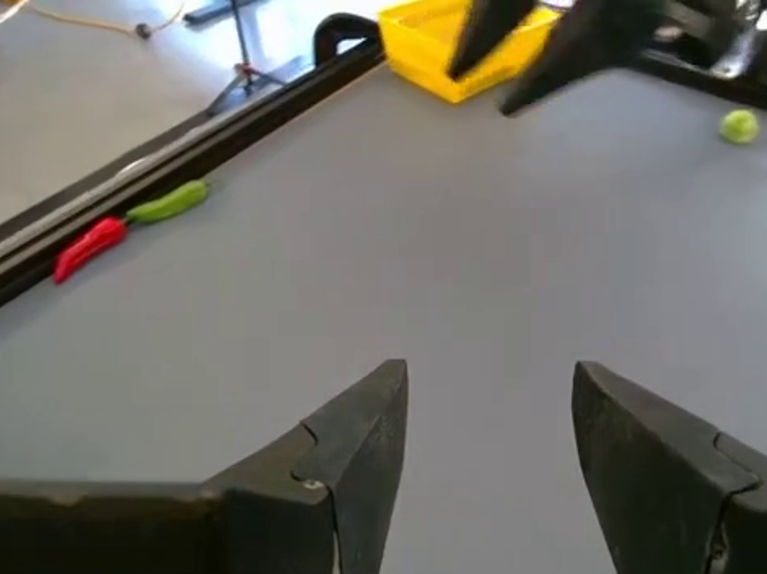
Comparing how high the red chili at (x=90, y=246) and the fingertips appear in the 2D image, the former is higher.
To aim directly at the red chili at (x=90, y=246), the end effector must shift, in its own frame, down.
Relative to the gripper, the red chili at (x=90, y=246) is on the left.
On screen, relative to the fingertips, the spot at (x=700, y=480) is lower.
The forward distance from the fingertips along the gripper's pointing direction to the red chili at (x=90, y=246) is 9 in.
